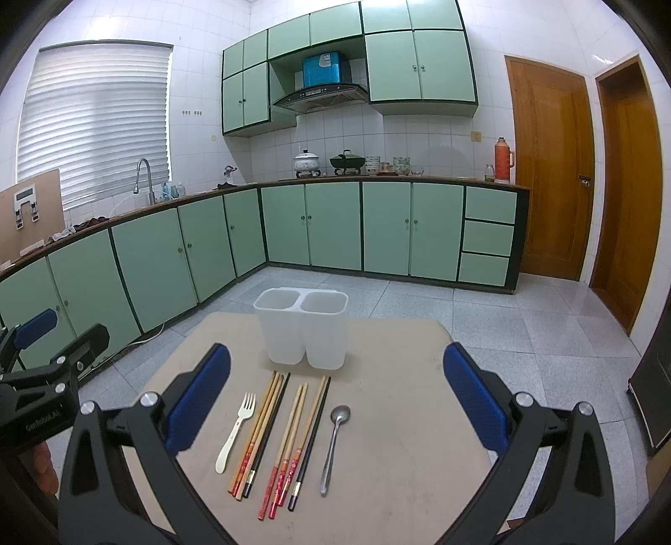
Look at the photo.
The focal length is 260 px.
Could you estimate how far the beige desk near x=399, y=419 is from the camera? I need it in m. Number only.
0.321
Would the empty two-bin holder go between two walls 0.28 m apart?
Yes.
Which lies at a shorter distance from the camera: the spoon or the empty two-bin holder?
spoon
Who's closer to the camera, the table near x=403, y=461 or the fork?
table
